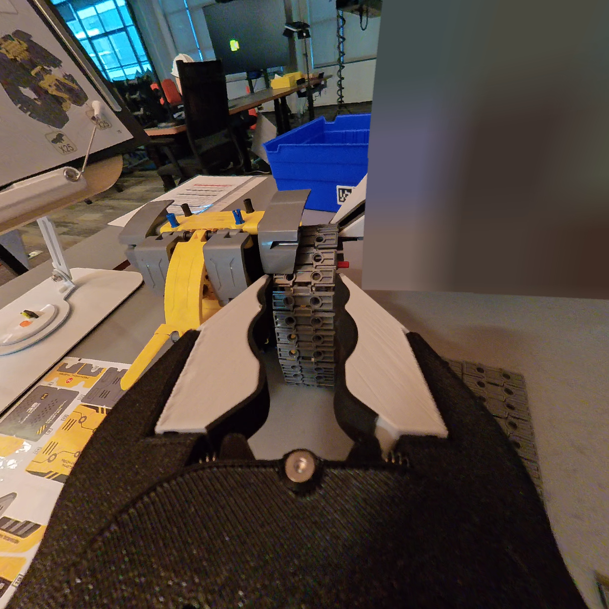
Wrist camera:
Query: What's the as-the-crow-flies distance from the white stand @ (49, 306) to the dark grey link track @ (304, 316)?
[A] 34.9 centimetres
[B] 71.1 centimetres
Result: A
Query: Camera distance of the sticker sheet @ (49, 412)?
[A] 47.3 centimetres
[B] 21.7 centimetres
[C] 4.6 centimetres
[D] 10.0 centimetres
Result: B
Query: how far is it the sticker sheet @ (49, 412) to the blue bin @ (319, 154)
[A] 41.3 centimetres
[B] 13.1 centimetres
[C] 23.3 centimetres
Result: A
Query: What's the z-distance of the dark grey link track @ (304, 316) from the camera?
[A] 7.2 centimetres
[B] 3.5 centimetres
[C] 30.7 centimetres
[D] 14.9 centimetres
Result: D
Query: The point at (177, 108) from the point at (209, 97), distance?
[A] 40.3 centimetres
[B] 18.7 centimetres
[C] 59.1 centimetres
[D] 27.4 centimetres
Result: C
